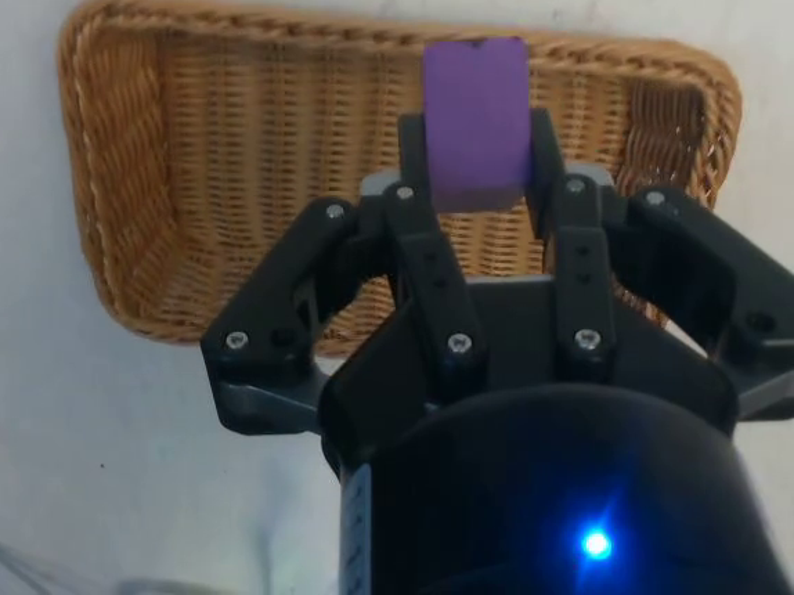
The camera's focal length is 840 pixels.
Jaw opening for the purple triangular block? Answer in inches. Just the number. 1.0
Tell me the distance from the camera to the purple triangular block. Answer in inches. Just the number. 7.9
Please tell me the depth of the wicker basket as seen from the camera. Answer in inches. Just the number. 17.4
